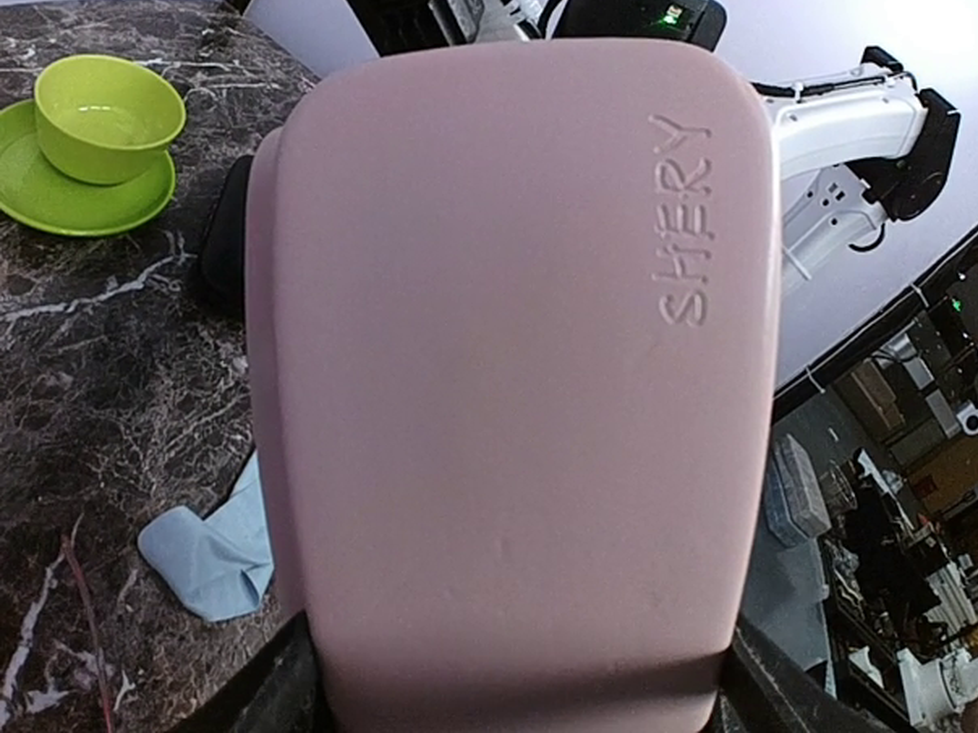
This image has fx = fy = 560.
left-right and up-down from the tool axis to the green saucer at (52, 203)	0.286 m left, then 0.064 m up.
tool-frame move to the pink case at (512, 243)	0.001 m left, then 0.071 m up, then 0.004 m forward.
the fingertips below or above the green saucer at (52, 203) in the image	Below.
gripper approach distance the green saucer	0.209 m.
